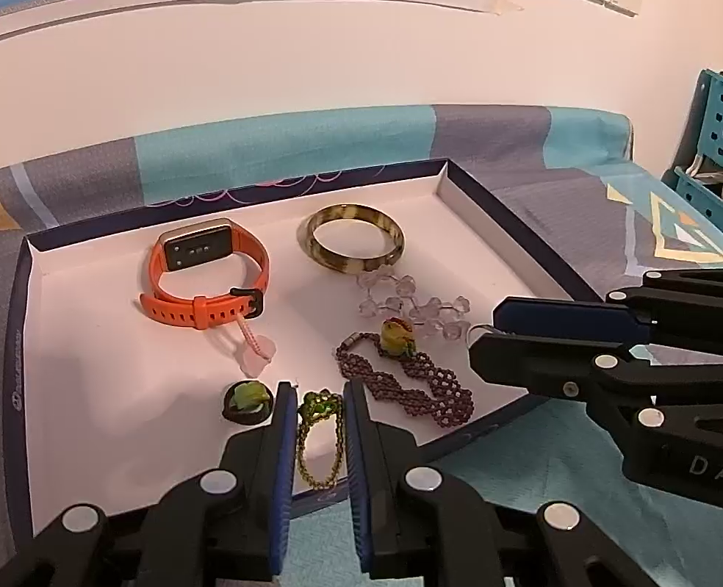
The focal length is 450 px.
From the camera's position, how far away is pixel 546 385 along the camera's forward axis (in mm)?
131

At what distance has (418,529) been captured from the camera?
0.07 m

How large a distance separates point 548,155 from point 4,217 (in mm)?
540

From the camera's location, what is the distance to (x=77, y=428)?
0.17m

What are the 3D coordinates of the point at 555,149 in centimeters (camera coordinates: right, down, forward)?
(23.2, -16.7, 48.2)

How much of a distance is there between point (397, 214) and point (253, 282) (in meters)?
0.12

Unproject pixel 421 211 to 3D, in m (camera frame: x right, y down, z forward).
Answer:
(0.044, -0.059, 0.322)

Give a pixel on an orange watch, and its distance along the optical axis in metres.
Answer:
[203,283], 0.240 metres

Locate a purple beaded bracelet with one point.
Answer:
[408, 382]

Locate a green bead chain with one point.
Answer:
(319, 444)

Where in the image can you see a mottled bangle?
(353,247)

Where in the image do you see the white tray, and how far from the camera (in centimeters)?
[78, 378], 18.2 centimeters

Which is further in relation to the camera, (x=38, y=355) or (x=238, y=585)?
(x=38, y=355)

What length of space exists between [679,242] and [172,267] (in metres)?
0.43

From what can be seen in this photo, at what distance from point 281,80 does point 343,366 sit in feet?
0.73

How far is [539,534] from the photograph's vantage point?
67mm

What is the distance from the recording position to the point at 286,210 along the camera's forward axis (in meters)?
0.28

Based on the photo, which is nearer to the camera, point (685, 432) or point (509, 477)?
point (685, 432)

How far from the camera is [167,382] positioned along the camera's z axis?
0.19m

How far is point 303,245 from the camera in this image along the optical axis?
276 mm

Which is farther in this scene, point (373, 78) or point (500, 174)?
point (500, 174)

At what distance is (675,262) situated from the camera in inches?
13.09
